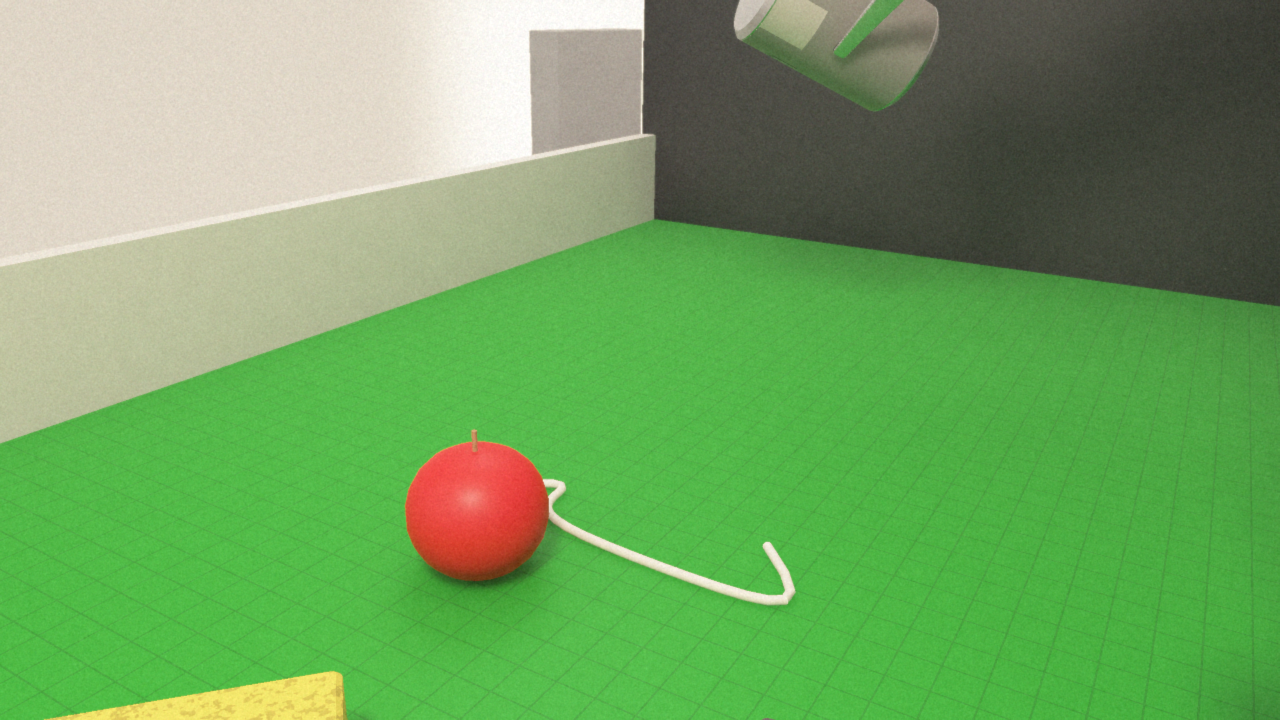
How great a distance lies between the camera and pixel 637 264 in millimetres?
1009

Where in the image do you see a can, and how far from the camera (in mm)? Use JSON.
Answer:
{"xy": [824, 28], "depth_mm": 572}

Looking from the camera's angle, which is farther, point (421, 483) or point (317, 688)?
point (421, 483)

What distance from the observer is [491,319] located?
32.51 inches

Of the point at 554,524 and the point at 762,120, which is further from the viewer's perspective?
the point at 762,120

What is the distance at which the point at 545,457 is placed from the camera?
576 mm

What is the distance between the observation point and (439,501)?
0.42m

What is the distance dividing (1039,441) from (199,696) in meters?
0.50

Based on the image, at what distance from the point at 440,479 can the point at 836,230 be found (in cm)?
77.4

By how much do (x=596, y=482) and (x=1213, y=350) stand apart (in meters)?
0.55

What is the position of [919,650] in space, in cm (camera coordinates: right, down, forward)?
(12.0, 12.4, 40.7)

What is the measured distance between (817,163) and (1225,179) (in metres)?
0.40

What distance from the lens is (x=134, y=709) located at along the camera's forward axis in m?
0.31

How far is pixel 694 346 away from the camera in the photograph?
768mm

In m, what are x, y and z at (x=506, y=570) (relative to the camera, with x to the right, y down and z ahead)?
(-0.061, 0.097, 0.437)

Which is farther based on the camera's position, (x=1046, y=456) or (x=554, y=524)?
(x=1046, y=456)

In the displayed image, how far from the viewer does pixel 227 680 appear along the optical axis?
383 millimetres

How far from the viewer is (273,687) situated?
0.32 metres
